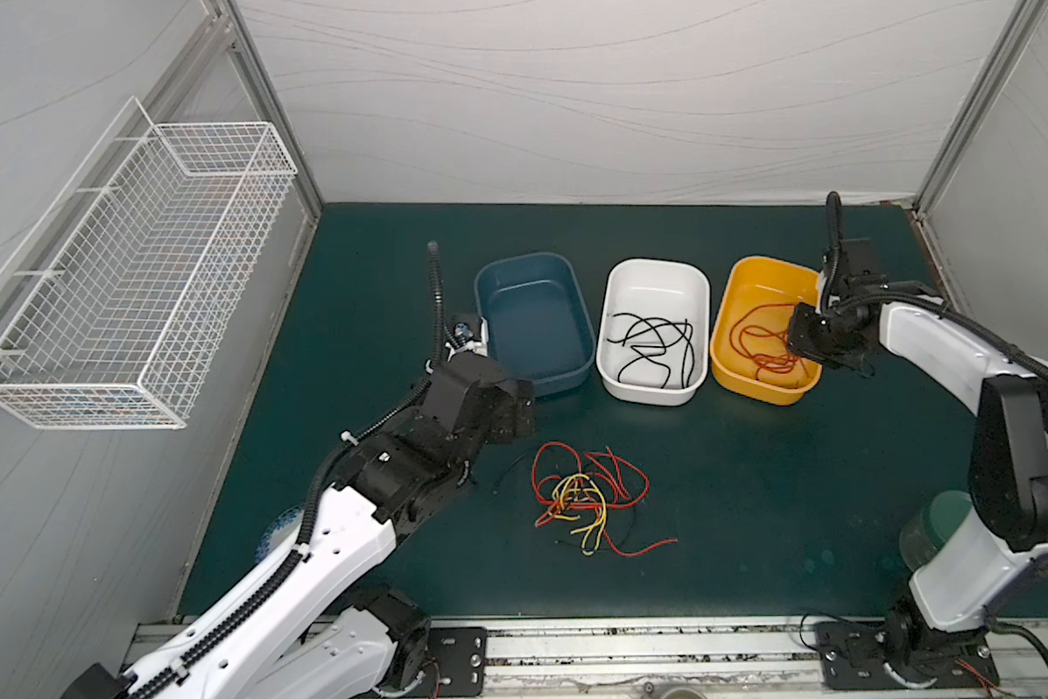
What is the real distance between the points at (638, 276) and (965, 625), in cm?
62.1
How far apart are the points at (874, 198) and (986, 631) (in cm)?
81.5
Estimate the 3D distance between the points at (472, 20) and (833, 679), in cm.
99.0
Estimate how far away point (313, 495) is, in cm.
51.2
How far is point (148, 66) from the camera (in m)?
0.807
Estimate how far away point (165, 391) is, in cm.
57.4
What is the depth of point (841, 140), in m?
1.165
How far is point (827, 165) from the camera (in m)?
1.202
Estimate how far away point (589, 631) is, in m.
0.782
